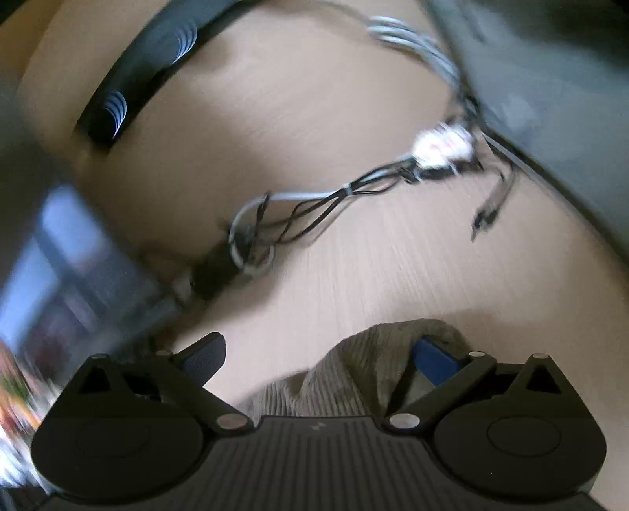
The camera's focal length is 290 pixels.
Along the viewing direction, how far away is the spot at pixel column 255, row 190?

Roughly 15.8 inches from the viewpoint.

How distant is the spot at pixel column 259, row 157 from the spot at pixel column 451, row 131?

Somewhere around 9.6 inches.

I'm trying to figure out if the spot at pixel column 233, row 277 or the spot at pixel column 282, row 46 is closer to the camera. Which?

Looks like the spot at pixel column 282, row 46.

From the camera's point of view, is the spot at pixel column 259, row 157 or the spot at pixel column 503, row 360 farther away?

The spot at pixel column 259, row 157, by depth.

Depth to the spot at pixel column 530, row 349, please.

It's 5.2 inches away.

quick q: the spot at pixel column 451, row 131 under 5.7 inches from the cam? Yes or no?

no

